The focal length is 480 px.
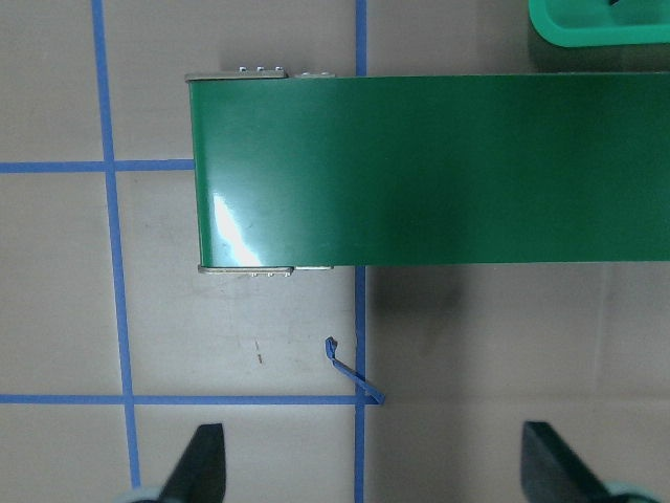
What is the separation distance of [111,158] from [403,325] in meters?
0.324

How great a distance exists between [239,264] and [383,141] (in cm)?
15.4

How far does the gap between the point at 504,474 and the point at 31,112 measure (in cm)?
59.1

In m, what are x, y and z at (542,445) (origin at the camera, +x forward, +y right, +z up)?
(0.130, 0.055, -0.052)

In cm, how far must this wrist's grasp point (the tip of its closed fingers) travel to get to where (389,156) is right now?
26.4

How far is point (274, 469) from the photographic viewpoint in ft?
1.679

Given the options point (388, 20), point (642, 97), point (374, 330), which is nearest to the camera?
point (642, 97)

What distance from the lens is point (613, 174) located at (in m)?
0.386

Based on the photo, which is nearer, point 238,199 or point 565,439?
point 238,199

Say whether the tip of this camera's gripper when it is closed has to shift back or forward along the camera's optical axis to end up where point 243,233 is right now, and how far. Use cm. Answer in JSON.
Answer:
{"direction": "forward", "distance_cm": 23.7}

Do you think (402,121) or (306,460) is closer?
(402,121)

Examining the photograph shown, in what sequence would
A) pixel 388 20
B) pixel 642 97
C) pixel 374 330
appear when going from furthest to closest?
pixel 374 330 → pixel 388 20 → pixel 642 97

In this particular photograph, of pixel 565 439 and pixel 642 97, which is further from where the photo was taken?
pixel 565 439

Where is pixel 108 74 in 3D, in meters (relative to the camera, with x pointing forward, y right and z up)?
(0.446, -0.214, 0.163)

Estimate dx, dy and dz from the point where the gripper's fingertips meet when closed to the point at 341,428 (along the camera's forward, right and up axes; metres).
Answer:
(0.341, -0.009, -0.125)

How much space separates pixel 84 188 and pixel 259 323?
0.696 ft

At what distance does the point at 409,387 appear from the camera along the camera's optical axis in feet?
1.620

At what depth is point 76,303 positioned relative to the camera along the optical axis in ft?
1.586

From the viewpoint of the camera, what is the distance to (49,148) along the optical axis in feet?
1.502

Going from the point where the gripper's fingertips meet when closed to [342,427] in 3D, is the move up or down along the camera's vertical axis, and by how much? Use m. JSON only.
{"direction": "down", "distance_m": 0.124}

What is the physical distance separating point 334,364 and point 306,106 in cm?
25.3

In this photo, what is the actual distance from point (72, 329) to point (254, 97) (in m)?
0.304

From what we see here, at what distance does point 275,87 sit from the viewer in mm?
378

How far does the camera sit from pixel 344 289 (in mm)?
477

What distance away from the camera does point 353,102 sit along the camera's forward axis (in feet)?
1.245

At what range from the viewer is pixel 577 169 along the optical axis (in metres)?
0.386

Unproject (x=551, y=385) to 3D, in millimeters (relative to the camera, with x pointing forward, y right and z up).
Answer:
(492, 215, -136)
